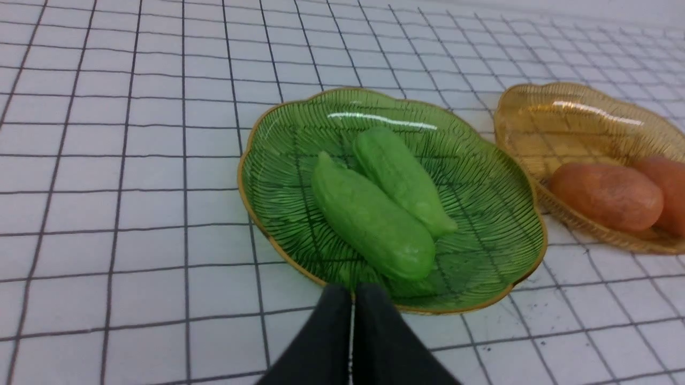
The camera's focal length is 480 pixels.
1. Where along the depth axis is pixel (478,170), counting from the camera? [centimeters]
~45.5 cm.
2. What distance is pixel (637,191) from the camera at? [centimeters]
~40.8 cm.
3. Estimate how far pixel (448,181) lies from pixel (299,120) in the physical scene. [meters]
~0.150 m.
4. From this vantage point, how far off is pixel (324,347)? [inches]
~3.3 in.
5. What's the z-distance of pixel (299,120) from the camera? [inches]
~17.3 in.
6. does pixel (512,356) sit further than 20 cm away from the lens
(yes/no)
Yes.
